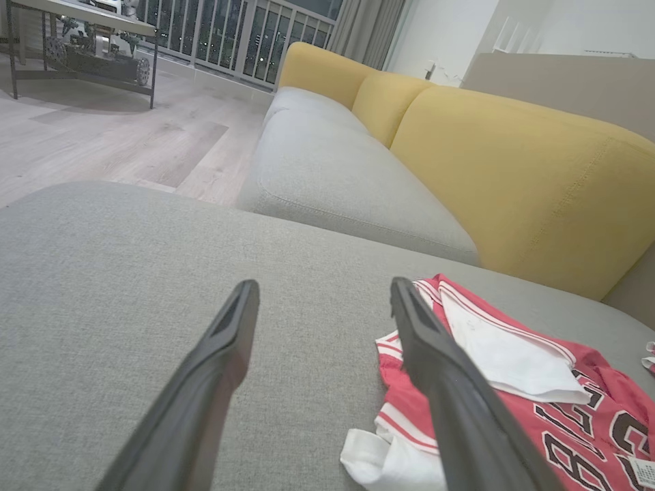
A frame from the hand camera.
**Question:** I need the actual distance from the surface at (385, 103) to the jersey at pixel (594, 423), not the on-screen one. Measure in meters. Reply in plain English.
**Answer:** Around 1.77 m.

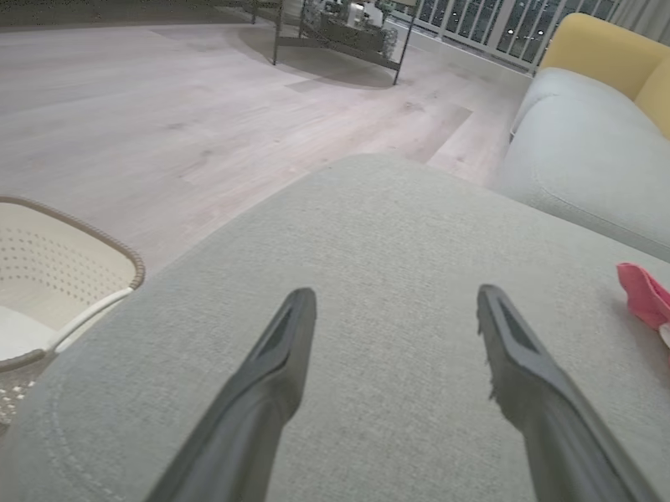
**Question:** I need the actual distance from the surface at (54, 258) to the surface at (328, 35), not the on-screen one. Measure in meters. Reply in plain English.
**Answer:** Around 2.23 m.

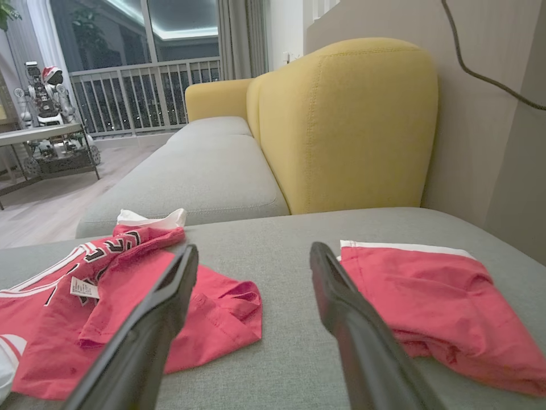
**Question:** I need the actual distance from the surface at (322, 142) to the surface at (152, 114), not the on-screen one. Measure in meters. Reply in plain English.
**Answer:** Around 3.38 m.

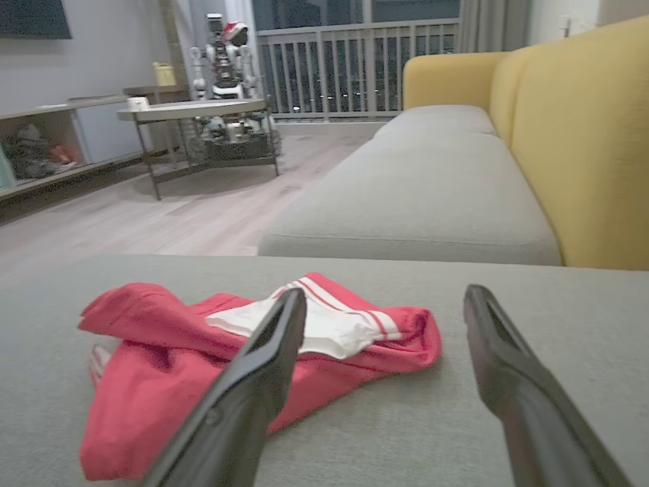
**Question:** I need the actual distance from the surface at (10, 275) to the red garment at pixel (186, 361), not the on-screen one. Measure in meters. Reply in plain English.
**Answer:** Around 1.59 m.

